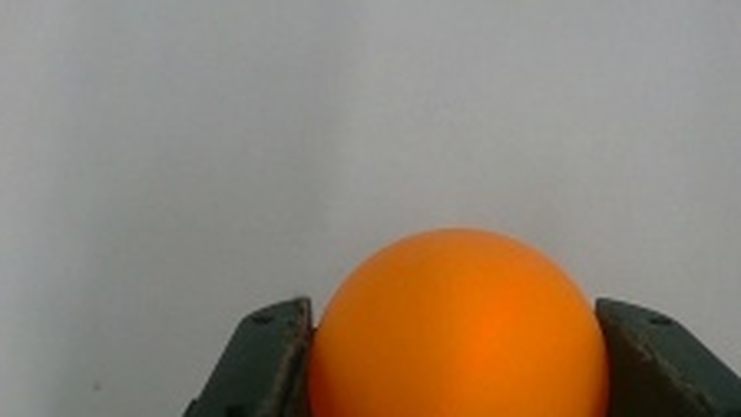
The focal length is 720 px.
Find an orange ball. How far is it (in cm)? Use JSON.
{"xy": [454, 369], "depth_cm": 7.5}
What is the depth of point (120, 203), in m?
0.16
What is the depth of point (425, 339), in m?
0.08
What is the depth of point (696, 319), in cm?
14.6
